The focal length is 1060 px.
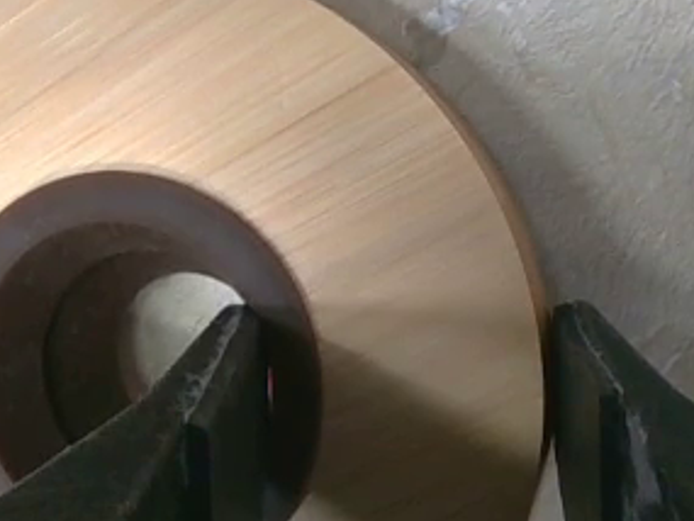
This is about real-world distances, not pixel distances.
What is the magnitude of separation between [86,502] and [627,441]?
0.176 feet

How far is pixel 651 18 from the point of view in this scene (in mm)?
134

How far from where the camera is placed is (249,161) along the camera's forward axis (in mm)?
141

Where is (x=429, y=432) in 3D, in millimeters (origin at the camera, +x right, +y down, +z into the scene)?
(11, 22, 137)

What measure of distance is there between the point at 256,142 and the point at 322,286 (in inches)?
0.82

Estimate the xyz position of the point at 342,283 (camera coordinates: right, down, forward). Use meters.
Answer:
(0.000, 0.003, 0.137)

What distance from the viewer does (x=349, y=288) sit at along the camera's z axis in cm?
13.7

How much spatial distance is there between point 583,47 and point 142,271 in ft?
0.24

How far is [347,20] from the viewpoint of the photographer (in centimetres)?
15.1

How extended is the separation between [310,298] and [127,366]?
48 millimetres

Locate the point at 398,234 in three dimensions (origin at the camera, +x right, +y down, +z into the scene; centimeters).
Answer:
(0.7, -0.3, 13.5)

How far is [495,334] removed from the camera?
132mm

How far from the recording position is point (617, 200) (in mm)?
144

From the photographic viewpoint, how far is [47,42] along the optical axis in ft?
0.50

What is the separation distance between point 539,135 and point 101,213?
0.06 meters

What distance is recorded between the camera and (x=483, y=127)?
14.8 centimetres

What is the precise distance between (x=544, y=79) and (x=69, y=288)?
7.7 cm

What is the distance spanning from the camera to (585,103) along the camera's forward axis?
0.463 feet
